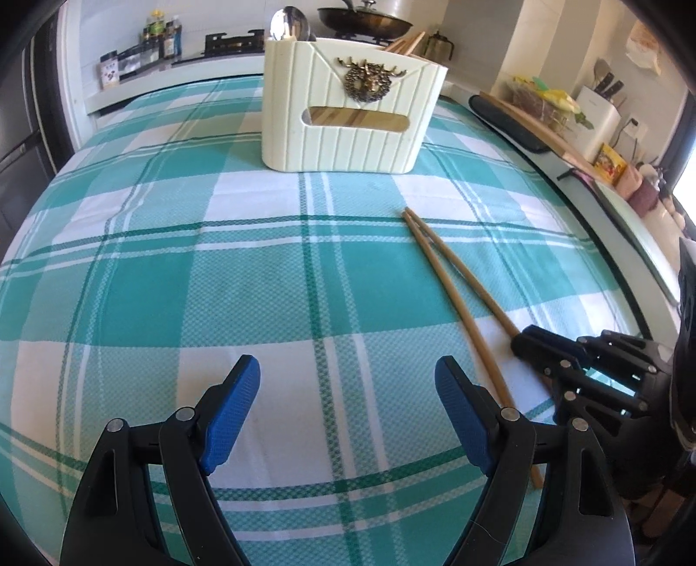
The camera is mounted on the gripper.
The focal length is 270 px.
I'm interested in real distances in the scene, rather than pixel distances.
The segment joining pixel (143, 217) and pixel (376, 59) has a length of 23 cm.
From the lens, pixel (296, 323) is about 15 cm away.
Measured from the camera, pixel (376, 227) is 20 cm away.
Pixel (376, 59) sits 15 cm from the camera.
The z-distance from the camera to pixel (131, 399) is 10 cm.
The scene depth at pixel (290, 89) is 16 cm.
